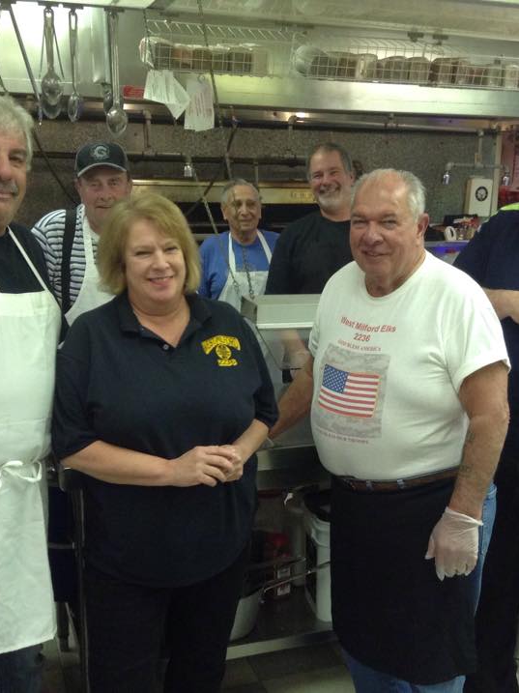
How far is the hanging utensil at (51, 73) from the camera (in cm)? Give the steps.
Opposite edges: (51, 6), (51, 119)
True size ≈ 36.5 cm
Size in the image = 119 − 6 = 113 px
Focal length ≈ 750 px
Distance from the camera = focal length × true size ÷ size in the image = 750 × 36.5 ÷ 113 = 242.3 cm
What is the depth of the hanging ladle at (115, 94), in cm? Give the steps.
Opposite edges: (116, 11), (116, 136)
True size ≈ 39.4 cm
Size in the image = 136 − 11 = 125 px
Distance from the camera = focal length × true size ÷ size in the image = 750 × 39.4 ÷ 125 = 236.4 cm
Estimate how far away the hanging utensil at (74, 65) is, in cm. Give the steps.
Opposite edges: (74, 8), (74, 122)
True size ≈ 38.5 cm
Size in the image = 122 − 8 = 114 px
Distance from the camera = focal length × true size ÷ size in the image = 750 × 38.5 ÷ 114 = 253.3 cm
